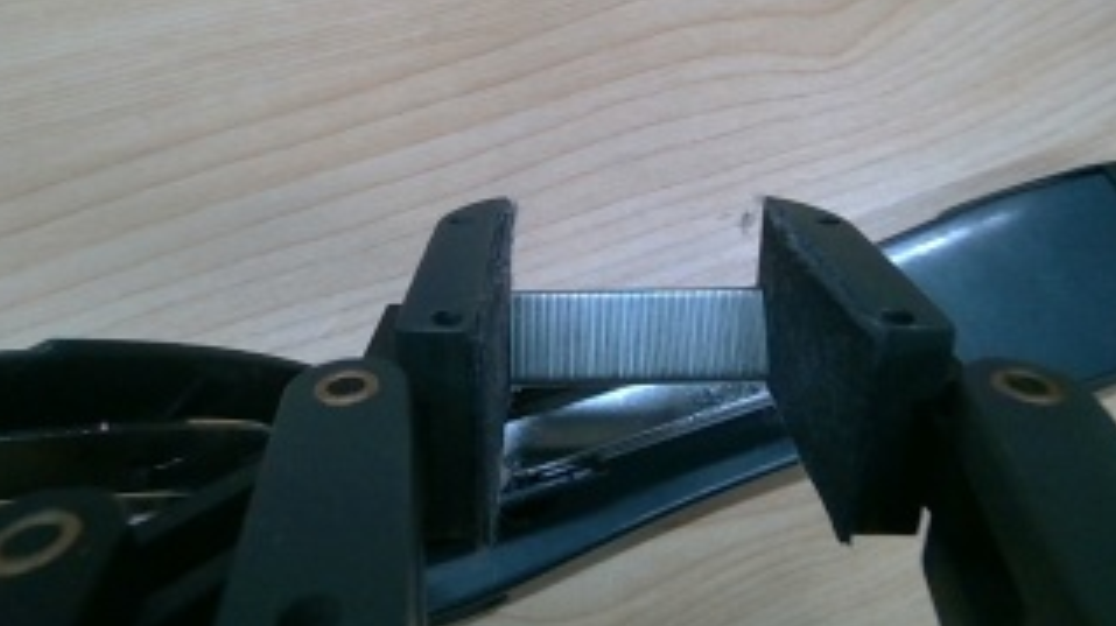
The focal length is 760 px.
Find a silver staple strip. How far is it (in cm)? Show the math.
Pixel: (589, 333)
Edges: (638, 292), (638, 379)
Size in the image = 379 - 292 = 87 px
Physical size ≈ 1.1 cm
Depth = focal length × physical size / size in the image = 760 × 1.1 / 87 = 9.6 cm
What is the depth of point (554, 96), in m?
0.212
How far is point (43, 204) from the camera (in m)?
0.196
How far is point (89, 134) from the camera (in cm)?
20.5
